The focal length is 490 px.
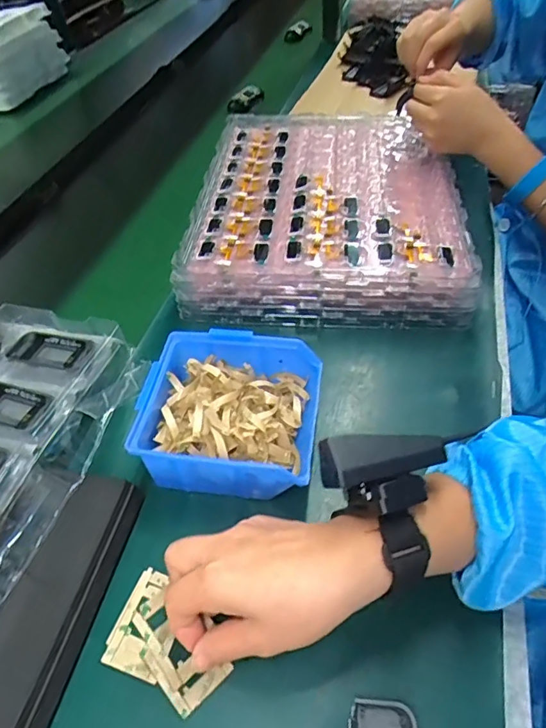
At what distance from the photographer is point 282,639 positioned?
0.265 m

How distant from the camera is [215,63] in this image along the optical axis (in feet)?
3.493

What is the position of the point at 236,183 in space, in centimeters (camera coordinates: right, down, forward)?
(-4.6, -22.5, 61.3)

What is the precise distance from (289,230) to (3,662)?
446mm

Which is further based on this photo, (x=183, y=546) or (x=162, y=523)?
(x=162, y=523)

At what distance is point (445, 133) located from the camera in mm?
579

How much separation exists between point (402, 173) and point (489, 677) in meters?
0.540

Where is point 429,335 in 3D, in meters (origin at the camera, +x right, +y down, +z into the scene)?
(0.161, -0.029, 0.506)

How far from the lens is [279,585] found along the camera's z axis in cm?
26.1

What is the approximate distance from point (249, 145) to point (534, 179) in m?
0.367

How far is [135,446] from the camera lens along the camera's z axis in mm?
354

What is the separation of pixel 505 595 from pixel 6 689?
0.305 m

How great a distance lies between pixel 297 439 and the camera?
1.295 feet

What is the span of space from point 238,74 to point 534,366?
88.6cm

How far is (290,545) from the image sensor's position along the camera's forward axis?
0.279 m

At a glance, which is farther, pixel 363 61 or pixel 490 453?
pixel 363 61

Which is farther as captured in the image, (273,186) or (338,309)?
(273,186)

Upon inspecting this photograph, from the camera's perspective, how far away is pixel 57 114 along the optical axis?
1.075m

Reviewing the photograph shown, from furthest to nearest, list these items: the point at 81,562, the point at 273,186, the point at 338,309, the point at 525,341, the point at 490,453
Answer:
the point at 525,341 → the point at 273,186 → the point at 338,309 → the point at 81,562 → the point at 490,453

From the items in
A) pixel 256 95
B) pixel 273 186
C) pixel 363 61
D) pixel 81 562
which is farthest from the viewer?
pixel 363 61

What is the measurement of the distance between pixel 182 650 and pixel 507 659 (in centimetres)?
20.0

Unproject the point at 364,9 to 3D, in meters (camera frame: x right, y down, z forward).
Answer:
(0.212, -0.824, 1.145)

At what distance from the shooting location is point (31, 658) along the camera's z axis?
0.306 meters
